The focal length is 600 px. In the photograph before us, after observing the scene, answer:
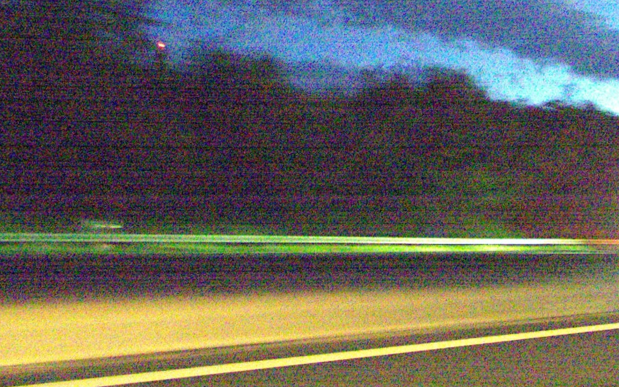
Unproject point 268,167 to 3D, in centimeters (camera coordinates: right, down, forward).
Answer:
(-228, -138, 3353)

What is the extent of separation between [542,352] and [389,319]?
6.99ft

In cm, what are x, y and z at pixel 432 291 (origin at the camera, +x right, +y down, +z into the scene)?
(189, 144, 912)

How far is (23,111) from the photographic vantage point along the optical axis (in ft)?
103

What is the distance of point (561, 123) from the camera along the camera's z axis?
157 ft

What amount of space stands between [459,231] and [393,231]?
227 inches

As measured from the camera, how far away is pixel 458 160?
42929 millimetres

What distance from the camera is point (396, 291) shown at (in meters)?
8.76

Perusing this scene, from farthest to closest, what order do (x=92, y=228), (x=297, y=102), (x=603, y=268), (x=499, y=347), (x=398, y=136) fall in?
1. (x=398, y=136)
2. (x=297, y=102)
3. (x=92, y=228)
4. (x=603, y=268)
5. (x=499, y=347)

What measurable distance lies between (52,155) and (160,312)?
23512 millimetres

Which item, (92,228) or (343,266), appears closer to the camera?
(343,266)

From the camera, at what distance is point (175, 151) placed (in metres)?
30.3

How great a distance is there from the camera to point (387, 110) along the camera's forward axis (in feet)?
139

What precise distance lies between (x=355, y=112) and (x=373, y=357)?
35.0 m

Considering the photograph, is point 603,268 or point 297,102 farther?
point 297,102

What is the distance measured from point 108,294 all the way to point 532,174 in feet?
143

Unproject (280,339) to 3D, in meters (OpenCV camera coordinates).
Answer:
(-0.37, 1.80, 7.56)

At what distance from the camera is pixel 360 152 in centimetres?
3684

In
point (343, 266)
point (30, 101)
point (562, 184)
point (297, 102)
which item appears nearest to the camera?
point (343, 266)

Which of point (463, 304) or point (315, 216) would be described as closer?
point (463, 304)

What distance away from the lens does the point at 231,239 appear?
2683 cm

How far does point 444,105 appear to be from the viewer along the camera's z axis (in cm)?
4411

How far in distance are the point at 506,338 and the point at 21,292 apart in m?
5.95
